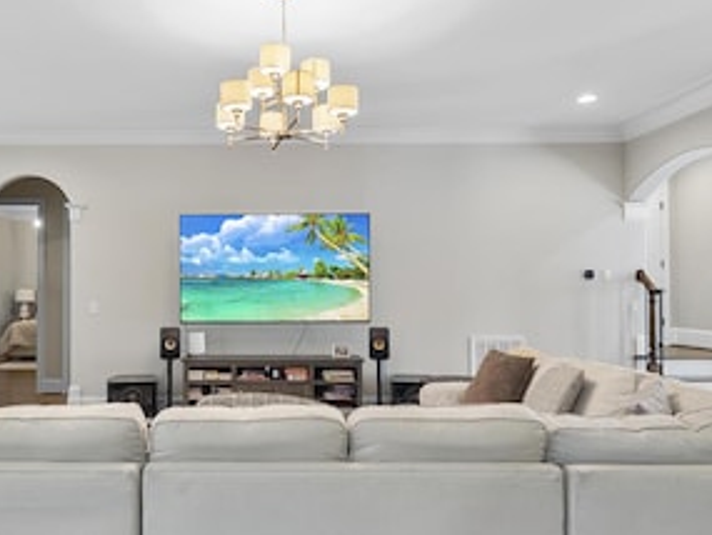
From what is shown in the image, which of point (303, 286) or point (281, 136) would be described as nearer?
point (281, 136)

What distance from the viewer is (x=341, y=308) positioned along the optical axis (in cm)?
686

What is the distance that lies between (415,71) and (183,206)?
2.67 metres

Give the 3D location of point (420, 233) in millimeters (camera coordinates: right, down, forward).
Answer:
(574, -313, 7253)

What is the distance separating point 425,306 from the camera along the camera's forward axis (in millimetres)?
7227

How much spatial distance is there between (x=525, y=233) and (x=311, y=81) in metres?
3.97

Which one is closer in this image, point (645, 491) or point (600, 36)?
point (645, 491)

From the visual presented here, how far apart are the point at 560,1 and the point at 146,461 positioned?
341 cm

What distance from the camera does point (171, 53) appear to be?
4.78m

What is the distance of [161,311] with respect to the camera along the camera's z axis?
6903 mm

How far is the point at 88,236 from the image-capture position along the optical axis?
6834 millimetres

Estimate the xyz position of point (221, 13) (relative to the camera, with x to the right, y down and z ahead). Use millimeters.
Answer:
(-760, -1399, 4134)

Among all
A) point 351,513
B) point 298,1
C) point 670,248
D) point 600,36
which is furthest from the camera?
point 670,248

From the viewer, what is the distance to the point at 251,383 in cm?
655

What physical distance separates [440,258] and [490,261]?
475 millimetres

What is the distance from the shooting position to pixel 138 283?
6.89 metres

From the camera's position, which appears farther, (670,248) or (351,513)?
(670,248)

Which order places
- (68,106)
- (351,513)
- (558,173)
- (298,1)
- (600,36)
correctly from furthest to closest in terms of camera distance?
(558,173)
(68,106)
(600,36)
(298,1)
(351,513)

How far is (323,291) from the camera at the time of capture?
6.83 metres

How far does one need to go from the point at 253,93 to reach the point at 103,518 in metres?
2.55

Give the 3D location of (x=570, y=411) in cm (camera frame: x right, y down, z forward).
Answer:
(103, 71, 386)

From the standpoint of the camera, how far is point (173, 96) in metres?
5.82

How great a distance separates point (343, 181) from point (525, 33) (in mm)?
2727
